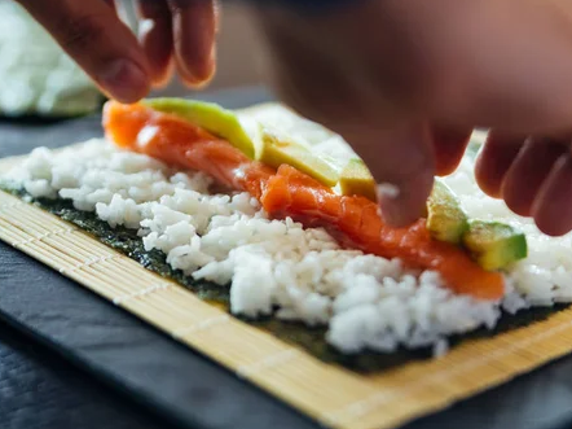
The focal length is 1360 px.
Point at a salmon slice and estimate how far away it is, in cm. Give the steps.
Location: (294, 195)
Opposite edges: (104, 109), (504, 292)
Span in the image = sqrt((504 - 104)**2 + (292 - 109)**2) = 440 px
Real span ~ 16.6 cm
Distance from the camera = focal length * real span / span in the image = 1360 * 16.6 / 440 = 51.3 cm
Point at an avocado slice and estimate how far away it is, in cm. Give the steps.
Location: (214, 122)
Opposite edges: (146, 99), (262, 141)
Span in the image = sqrt((262 - 146)**2 + (141 - 99)**2) = 123 px
Real span ~ 5.3 cm
Distance from the camera = focal length * real span / span in the image = 1360 * 5.3 / 123 = 58.6 cm
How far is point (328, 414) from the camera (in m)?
0.401
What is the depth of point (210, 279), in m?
0.475
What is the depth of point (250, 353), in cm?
43.0
